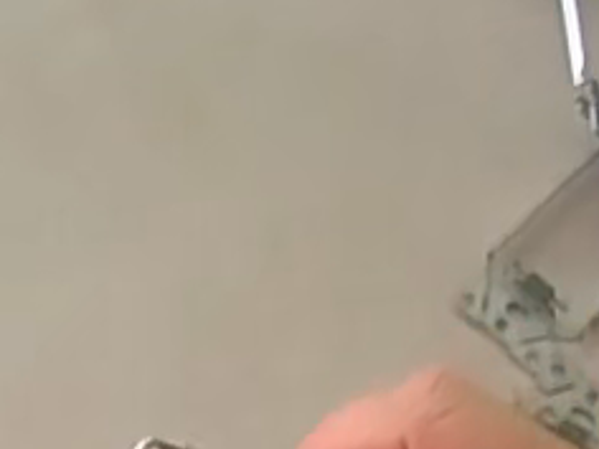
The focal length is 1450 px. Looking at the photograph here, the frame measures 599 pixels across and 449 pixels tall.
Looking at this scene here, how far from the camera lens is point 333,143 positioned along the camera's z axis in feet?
1.517

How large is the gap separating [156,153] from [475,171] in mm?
100

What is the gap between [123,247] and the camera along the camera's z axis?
17.62 inches

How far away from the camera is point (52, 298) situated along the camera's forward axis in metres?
0.440

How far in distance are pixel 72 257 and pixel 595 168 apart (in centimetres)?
16.2

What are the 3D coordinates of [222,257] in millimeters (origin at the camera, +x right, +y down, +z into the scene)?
(-24, 10, 448)

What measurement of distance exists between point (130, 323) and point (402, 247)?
0.086 m

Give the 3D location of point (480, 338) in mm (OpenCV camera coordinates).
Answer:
(53, 34, 438)

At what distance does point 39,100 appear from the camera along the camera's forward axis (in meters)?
0.464

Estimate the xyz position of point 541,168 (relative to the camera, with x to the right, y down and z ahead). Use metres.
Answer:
(0.074, -0.017, 0.456)

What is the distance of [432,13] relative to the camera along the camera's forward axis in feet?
1.597

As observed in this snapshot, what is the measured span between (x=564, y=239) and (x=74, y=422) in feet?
0.512

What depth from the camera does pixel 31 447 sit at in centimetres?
42.5

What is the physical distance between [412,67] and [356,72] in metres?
0.018

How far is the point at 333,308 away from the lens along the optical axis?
444mm

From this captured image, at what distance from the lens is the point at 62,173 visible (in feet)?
1.493

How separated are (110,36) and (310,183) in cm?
8.4

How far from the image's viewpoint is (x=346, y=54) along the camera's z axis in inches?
18.78
